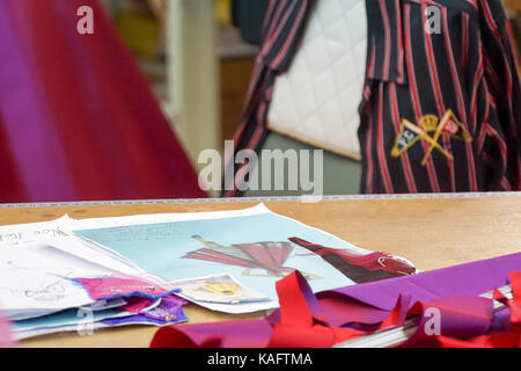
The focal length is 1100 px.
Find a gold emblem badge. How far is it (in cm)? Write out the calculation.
Pixel: (433, 140)
Edge pixels: (395, 142), (464, 126)
Size in the image = √((464 − 395)² + (142 − 126)²) = 71 px
Physical size ≈ 9.0 cm
Distance from the camera = focal length × physical size / size in the image = 1100 × 9.0 / 71 = 139.4 cm
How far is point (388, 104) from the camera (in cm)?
141.4
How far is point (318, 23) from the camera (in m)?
1.507
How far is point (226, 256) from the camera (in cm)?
92.3
